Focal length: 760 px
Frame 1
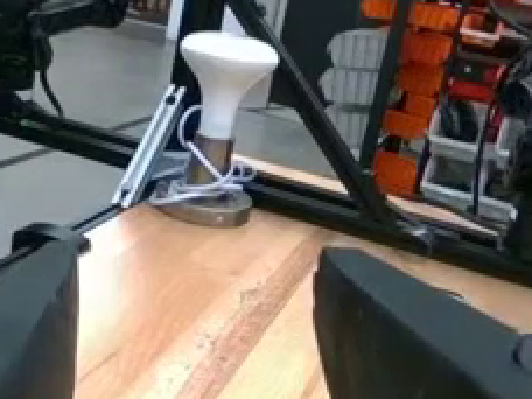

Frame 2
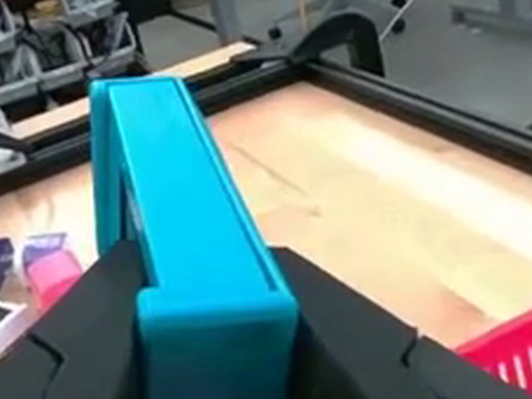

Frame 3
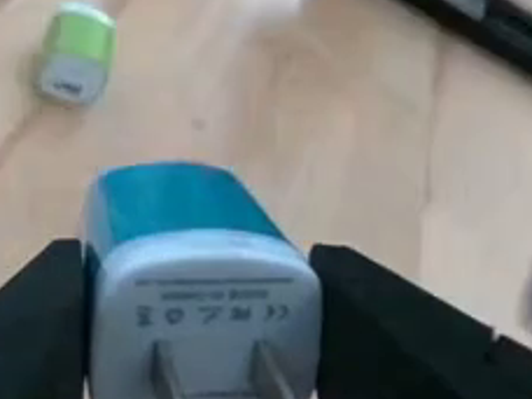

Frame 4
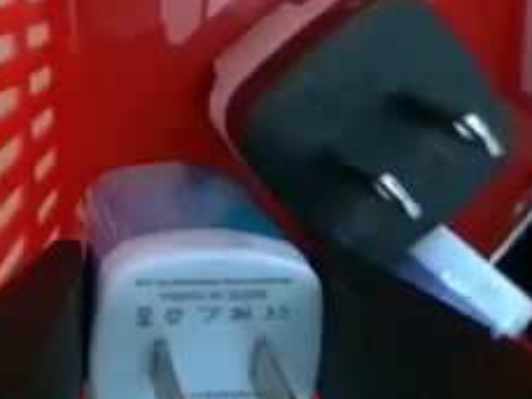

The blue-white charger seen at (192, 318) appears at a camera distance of 9 cm.
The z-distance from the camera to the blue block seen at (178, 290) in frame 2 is 8 cm.
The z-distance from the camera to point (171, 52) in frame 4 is 13 cm.
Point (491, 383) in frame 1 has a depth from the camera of 7 cm.
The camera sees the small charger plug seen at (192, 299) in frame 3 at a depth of 9 cm.
